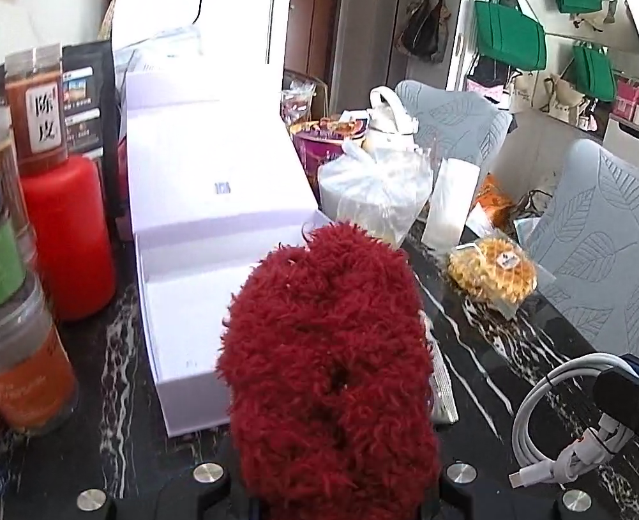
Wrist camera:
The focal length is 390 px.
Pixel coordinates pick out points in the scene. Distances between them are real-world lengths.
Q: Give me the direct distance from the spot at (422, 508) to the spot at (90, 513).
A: ~6.9 cm.
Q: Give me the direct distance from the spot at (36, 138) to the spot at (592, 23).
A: ~295.2 cm.
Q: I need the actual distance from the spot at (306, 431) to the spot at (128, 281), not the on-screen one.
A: ~41.0 cm.
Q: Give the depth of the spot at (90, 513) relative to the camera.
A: ~5.8 cm.
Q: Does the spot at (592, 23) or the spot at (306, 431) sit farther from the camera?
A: The spot at (592, 23).
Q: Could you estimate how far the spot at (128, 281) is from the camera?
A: ~41.7 cm.
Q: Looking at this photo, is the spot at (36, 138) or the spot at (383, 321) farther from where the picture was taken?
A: The spot at (36, 138).
